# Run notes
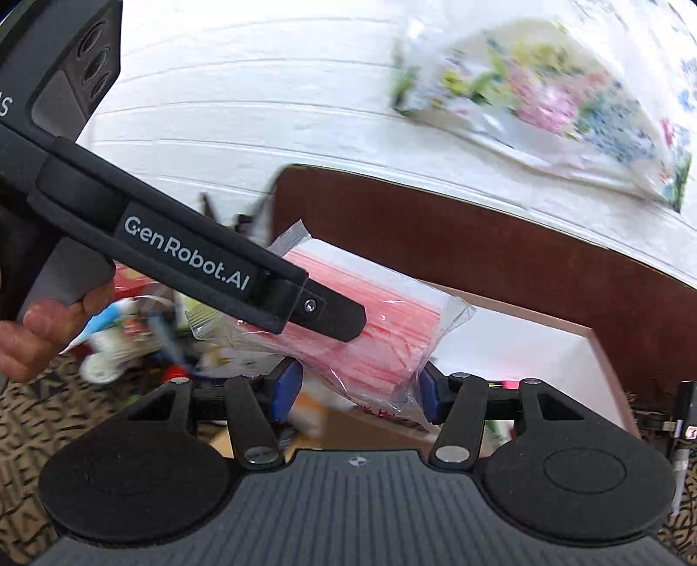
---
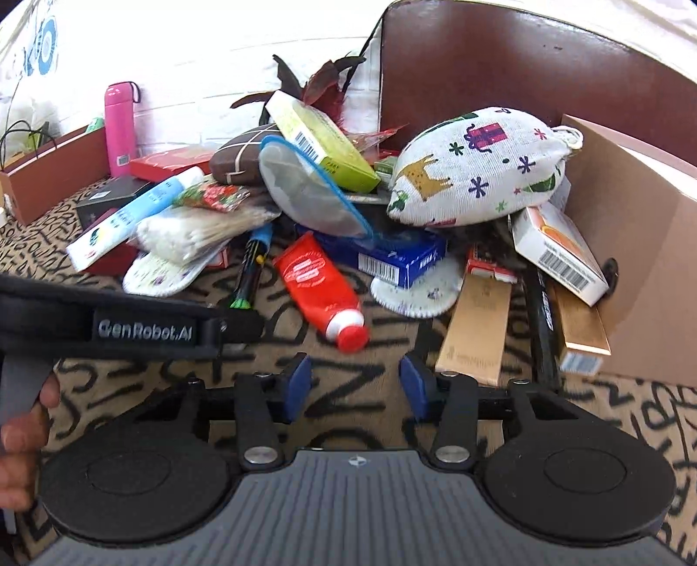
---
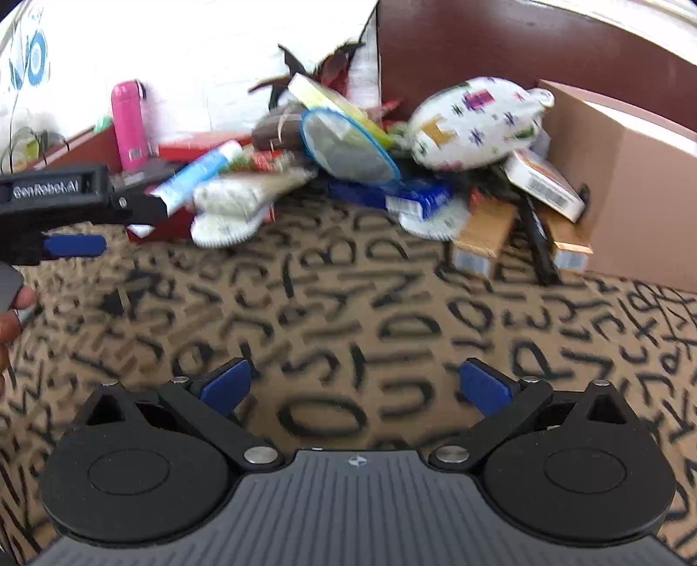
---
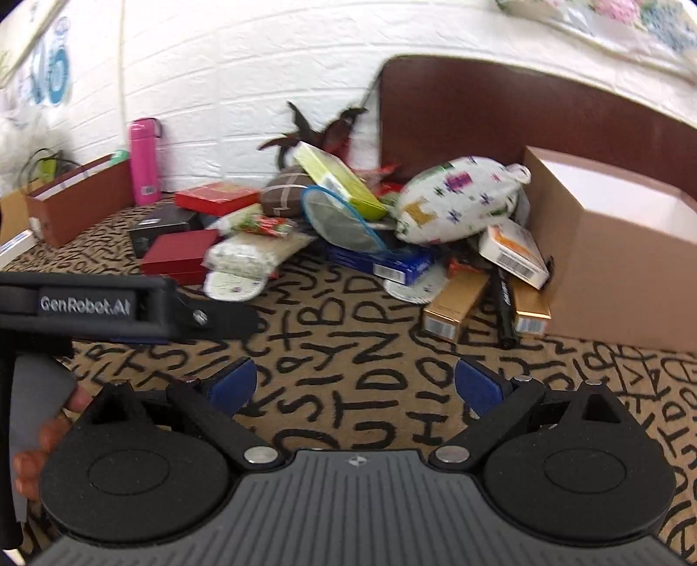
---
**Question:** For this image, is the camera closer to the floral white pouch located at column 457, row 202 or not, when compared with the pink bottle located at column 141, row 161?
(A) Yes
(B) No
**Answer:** (A) Yes

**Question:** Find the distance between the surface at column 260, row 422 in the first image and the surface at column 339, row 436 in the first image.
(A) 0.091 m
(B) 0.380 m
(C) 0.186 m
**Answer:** (C) 0.186 m

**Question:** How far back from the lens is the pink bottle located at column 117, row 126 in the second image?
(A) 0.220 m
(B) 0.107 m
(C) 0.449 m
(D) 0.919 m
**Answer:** (C) 0.449 m

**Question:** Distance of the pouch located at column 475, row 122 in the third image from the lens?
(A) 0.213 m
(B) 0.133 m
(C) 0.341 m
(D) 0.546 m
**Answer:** (A) 0.213 m

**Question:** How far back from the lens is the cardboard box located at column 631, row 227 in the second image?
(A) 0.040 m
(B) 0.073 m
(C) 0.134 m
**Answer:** (C) 0.134 m

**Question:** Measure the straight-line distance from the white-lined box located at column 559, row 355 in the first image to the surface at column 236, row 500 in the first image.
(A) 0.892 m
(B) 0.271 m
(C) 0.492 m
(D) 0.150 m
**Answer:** (C) 0.492 m

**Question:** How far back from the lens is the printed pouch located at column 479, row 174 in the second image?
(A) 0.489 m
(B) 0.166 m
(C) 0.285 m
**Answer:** (B) 0.166 m

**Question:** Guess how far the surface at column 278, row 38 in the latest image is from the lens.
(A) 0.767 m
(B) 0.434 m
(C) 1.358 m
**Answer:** (B) 0.434 m

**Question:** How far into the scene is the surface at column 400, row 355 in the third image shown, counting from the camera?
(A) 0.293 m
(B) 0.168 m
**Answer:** (B) 0.168 m

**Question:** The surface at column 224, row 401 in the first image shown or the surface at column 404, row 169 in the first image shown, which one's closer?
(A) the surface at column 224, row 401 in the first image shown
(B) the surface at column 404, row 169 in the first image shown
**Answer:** (A) the surface at column 224, row 401 in the first image shown

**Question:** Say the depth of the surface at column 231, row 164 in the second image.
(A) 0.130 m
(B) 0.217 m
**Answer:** (B) 0.217 m

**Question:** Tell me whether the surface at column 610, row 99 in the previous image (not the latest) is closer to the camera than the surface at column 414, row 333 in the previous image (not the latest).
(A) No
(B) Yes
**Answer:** (A) No

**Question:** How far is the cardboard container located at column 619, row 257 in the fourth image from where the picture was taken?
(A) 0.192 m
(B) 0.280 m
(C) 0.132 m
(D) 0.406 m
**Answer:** (A) 0.192 m

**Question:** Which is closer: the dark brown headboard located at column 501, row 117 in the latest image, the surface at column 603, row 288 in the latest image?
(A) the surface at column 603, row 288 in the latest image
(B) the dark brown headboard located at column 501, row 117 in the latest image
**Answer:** (A) the surface at column 603, row 288 in the latest image

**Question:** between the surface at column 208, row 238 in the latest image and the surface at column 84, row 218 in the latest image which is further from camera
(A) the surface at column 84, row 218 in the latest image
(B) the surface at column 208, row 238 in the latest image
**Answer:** (A) the surface at column 84, row 218 in the latest image

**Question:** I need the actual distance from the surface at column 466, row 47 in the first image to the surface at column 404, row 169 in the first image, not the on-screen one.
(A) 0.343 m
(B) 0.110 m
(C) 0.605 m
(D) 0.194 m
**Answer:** (D) 0.194 m

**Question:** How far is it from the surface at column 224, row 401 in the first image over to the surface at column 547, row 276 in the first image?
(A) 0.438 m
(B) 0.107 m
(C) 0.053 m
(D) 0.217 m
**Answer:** (A) 0.438 m

